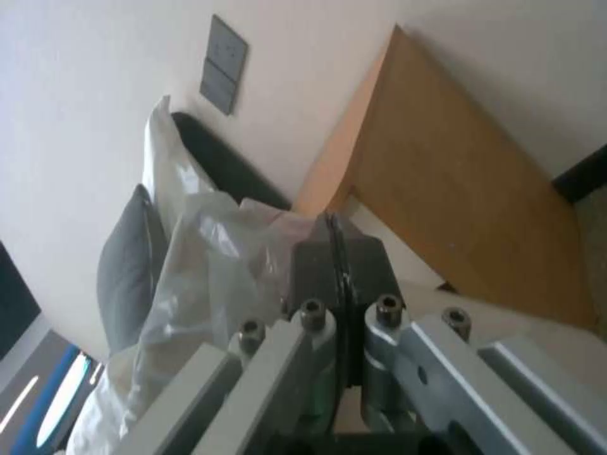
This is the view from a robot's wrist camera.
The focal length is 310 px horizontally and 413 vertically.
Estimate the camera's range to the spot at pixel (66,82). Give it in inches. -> Estimated at 37.7 inches.
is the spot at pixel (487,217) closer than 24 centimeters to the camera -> No.
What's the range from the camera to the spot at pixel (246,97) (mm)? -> It's 758 millimeters away.
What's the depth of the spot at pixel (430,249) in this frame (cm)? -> Maybe 36.7 centimeters.
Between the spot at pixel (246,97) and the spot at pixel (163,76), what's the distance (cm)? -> Straight line: 24.4 centimeters.
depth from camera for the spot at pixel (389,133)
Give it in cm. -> 41.2 centimeters from the camera.
